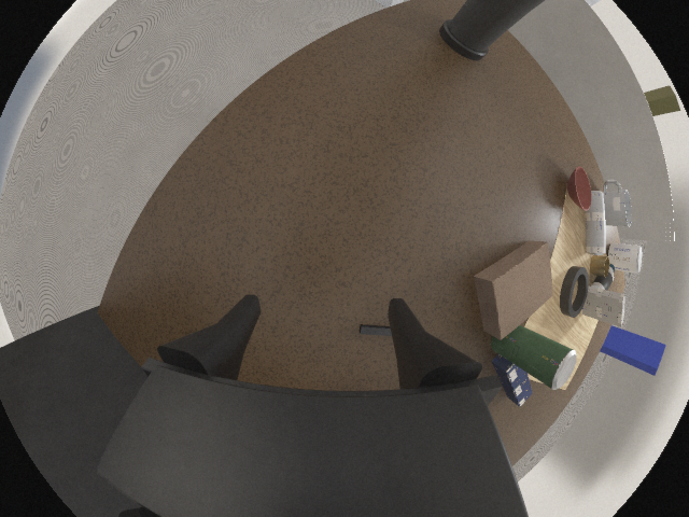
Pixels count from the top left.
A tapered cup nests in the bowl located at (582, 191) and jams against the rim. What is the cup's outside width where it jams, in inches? ~3.2 in
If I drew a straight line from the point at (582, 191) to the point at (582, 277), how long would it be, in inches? ~7.0 in
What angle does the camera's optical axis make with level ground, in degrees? ~81°
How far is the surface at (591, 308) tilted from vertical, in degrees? ~0°
